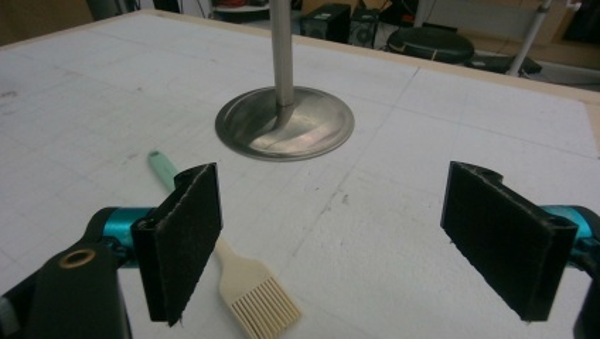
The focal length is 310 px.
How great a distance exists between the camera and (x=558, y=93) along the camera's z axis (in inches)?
15.20

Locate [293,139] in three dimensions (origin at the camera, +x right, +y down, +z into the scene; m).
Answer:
(-0.006, -0.029, 0.297)

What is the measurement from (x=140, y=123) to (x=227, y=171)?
0.434 ft

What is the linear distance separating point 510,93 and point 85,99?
0.526 metres

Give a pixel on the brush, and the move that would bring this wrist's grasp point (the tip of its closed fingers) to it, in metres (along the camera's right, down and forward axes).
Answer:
(244, 278), offset (-0.043, 0.062, 0.078)

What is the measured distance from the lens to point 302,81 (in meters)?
0.408

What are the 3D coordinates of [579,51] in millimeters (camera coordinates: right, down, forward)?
(1731, -729, 1896)

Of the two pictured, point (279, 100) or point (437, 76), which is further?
point (437, 76)

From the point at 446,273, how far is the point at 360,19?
1801mm

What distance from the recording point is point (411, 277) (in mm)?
195

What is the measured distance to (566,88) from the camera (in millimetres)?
398

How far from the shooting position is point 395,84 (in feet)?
1.325

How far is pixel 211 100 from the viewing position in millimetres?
367

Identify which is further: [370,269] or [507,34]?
[507,34]

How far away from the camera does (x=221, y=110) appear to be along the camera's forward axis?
0.345 metres

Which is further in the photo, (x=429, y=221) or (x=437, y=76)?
(x=437, y=76)

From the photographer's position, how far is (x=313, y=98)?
354mm

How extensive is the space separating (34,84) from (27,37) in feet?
5.275
